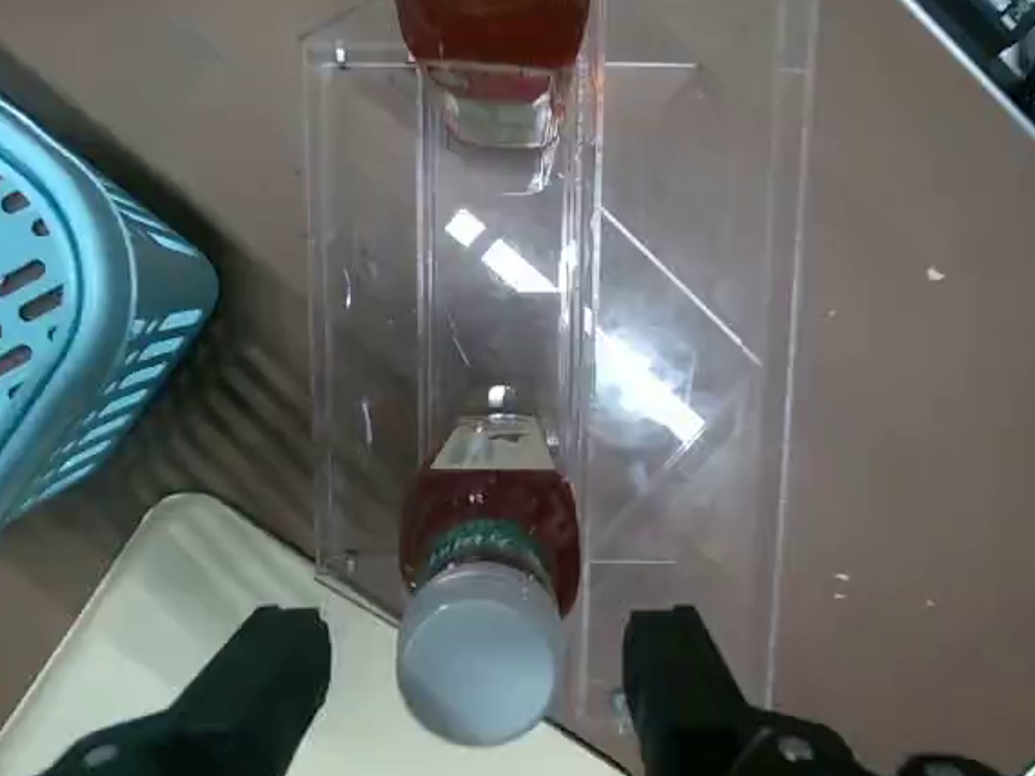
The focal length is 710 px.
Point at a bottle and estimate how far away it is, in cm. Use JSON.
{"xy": [494, 28], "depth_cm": 20.2}
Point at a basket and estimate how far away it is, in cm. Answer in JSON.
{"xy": [71, 300], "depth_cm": 25.0}
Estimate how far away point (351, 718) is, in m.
0.462
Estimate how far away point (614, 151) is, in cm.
41.7
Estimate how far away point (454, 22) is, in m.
0.202
